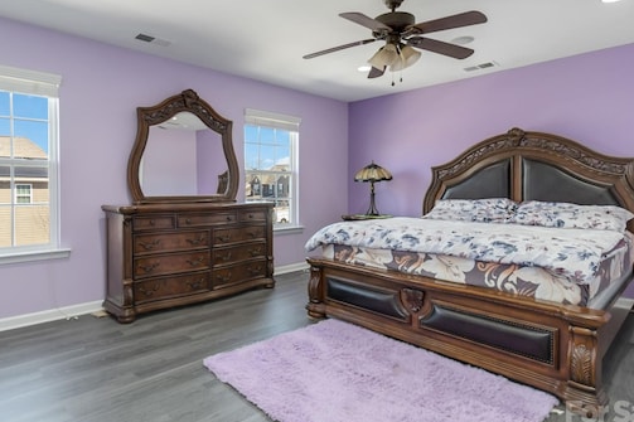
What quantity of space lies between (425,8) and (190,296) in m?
3.22

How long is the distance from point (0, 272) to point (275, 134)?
337 cm

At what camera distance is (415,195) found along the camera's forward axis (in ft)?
17.8

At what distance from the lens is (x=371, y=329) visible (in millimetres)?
3119

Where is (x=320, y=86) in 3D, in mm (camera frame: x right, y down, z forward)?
(40, -1671, 5187)

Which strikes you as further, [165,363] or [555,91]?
[555,91]

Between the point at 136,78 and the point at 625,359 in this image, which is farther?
the point at 136,78

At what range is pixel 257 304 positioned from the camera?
3.87 meters

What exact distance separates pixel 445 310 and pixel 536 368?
582 mm

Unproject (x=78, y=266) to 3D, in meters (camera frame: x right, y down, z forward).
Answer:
(-2.20, 0.51, 3.46)

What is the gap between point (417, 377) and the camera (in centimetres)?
241

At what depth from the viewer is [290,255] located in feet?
17.9

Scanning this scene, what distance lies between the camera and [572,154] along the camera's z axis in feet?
13.5

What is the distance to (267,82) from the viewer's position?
196 inches

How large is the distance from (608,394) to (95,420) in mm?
2772

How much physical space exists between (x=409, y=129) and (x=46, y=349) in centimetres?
475

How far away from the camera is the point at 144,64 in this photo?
3.80 m

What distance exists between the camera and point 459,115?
16.4 ft

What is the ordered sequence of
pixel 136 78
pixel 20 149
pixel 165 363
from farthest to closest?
1. pixel 136 78
2. pixel 20 149
3. pixel 165 363

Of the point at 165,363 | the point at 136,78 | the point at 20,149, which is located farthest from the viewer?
the point at 136,78

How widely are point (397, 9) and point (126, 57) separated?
2.57 m

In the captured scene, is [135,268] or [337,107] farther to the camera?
[337,107]

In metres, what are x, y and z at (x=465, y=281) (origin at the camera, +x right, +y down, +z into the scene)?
(0.98, 0.47, 2.65)
